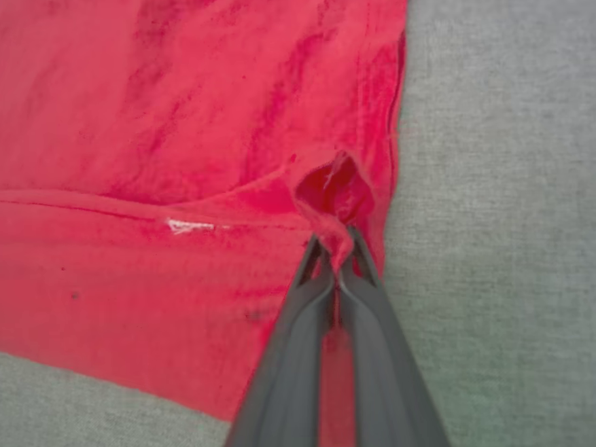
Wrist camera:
> Estimate how far from the lens point (506, 325) is. (Unit: inches) Digits only.
4.2
> From this vantage point, how far off is point (532, 138) (inches)? Digits only.
4.7
> Can you estimate how far point (96, 359) is from point (177, 28) (inches)? Digits only.
6.7
